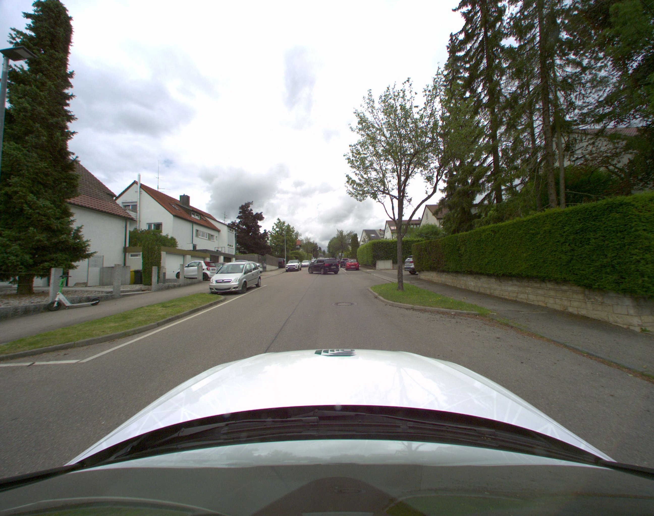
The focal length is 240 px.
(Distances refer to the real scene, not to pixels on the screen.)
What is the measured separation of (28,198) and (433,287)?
1624 cm

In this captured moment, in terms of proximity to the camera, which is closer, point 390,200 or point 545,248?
point 545,248

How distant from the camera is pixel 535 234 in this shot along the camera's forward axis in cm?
648

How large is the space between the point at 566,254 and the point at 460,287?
17.8ft

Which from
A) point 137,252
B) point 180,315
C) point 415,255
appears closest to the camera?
point 180,315

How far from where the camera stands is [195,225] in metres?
33.1

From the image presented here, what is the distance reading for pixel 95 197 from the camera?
17.7 metres

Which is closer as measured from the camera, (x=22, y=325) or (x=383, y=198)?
(x=22, y=325)

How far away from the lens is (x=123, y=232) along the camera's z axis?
18.2 metres

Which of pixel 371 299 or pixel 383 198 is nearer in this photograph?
pixel 371 299

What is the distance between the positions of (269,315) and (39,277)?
9.10 metres

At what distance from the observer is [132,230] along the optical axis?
76.6 feet

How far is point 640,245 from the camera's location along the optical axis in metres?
4.39

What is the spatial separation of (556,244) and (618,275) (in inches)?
52.3

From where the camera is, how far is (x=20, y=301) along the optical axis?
8.10 meters

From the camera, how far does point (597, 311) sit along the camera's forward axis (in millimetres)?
5326

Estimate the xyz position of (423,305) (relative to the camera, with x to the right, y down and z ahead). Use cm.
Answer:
(271, 142, 724)

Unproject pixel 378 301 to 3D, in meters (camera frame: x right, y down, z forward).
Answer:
(1.61, 1.55, 8.42)

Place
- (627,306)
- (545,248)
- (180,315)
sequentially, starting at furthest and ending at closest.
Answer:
(180,315)
(545,248)
(627,306)

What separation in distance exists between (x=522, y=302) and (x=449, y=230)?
7.84m

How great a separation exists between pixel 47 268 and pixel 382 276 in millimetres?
17582

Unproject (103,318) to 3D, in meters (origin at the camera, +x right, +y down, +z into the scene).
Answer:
(-6.36, 1.70, 6.81)

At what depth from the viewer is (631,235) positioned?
4485mm
